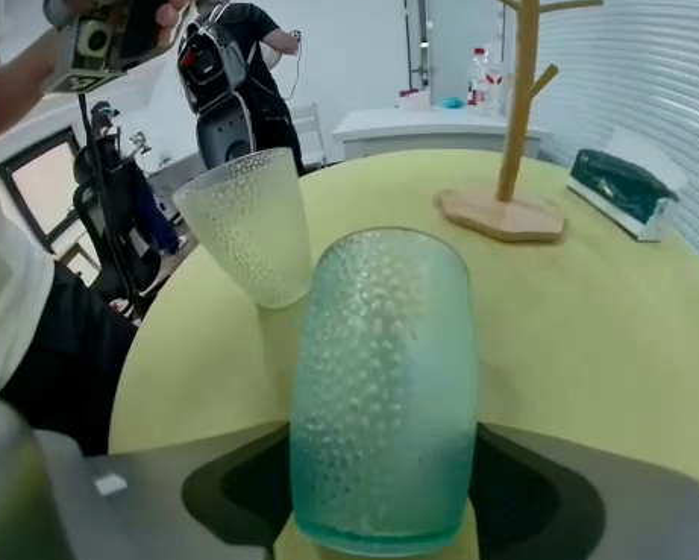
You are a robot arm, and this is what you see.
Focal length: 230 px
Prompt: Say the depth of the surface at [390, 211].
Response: Around 26.8 cm

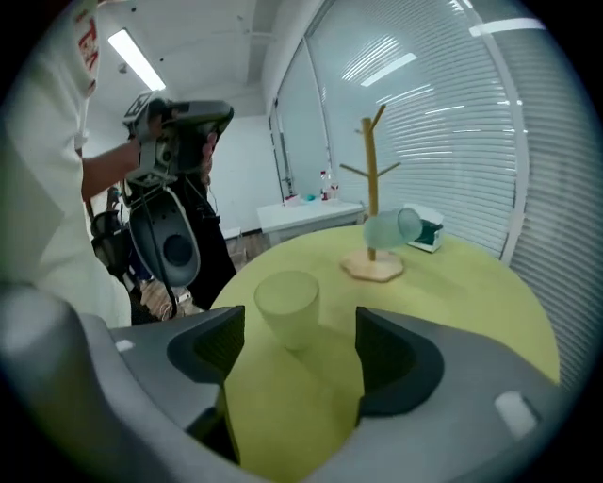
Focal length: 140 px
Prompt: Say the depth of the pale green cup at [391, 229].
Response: Around 21.7 cm

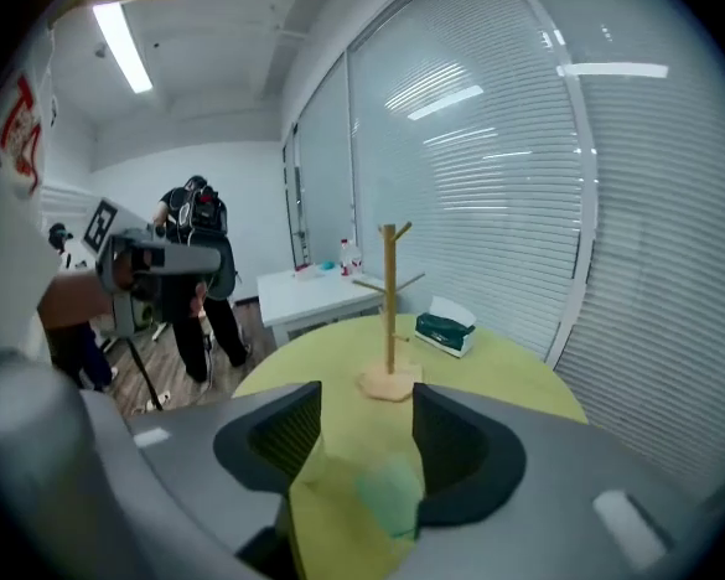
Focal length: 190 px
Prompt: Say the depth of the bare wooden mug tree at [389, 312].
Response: Around 35.9 cm

